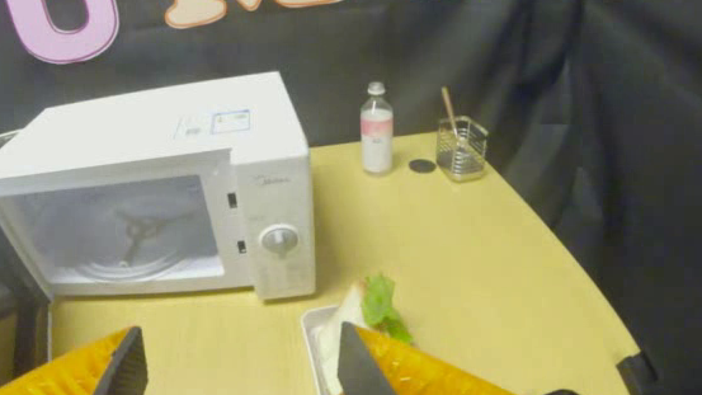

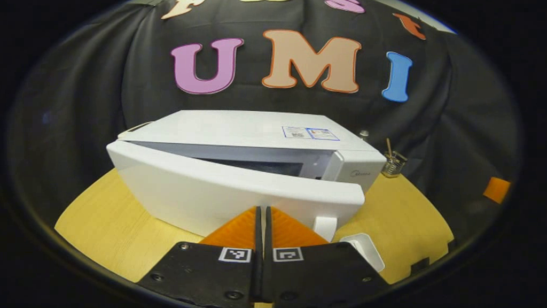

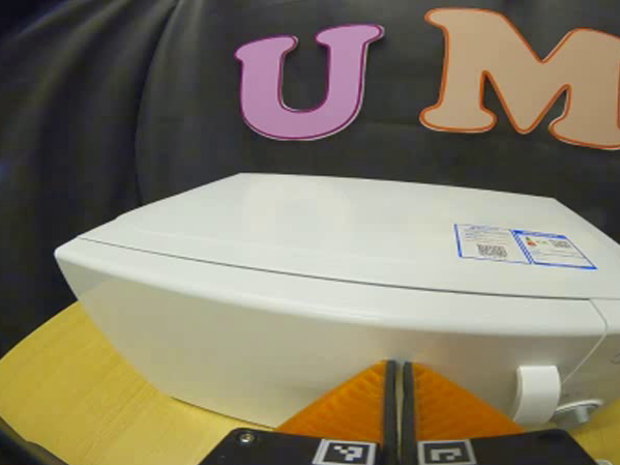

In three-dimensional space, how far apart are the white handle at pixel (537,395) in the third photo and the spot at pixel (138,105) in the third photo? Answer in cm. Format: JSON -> {"estimate_cm": 96.9}
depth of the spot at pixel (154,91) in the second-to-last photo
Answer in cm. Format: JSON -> {"estimate_cm": 57.2}
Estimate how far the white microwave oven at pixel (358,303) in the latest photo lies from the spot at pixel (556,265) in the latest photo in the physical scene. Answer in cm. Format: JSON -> {"estimate_cm": 12.0}
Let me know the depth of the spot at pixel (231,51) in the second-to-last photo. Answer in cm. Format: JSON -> {"estimate_cm": 49.0}
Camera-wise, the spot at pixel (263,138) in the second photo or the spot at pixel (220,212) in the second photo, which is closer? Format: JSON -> {"estimate": "spot at pixel (220,212) in the second photo"}
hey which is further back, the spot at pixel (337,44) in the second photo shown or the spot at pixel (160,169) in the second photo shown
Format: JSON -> {"estimate": "spot at pixel (337,44) in the second photo shown"}
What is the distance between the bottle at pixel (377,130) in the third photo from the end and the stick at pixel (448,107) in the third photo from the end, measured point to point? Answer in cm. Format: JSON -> {"estimate_cm": 16.8}
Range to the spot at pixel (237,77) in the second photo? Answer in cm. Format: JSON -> {"estimate_cm": 53.9}
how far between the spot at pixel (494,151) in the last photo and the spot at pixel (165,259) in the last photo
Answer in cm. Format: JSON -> {"estimate_cm": 50.2}
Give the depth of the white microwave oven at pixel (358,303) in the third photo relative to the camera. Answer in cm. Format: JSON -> {"estimate_cm": 12.9}
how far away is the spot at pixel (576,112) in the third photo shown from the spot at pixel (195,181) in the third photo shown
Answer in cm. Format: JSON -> {"estimate_cm": 79.3}
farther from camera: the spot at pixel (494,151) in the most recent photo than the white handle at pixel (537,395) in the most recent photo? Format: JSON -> {"estimate": true}
